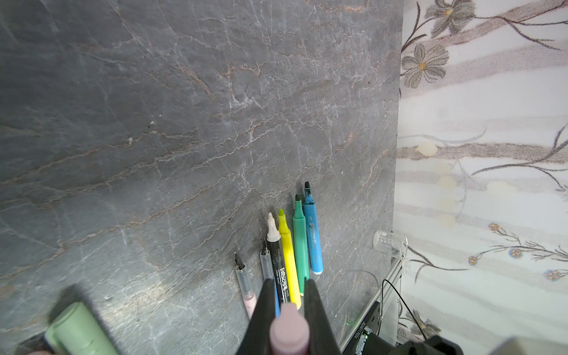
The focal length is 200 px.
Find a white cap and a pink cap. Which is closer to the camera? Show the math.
White cap: pixel (273, 237), depth ≈ 19.8 cm
Pink cap: pixel (288, 327), depth ≈ 6.5 cm
Comparison: 6.5 < 19.8
Answer: pink cap
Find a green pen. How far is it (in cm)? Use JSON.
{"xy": [298, 221], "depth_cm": 22.6}
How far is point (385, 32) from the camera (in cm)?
38.9
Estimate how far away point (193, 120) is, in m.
0.14
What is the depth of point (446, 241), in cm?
55.0
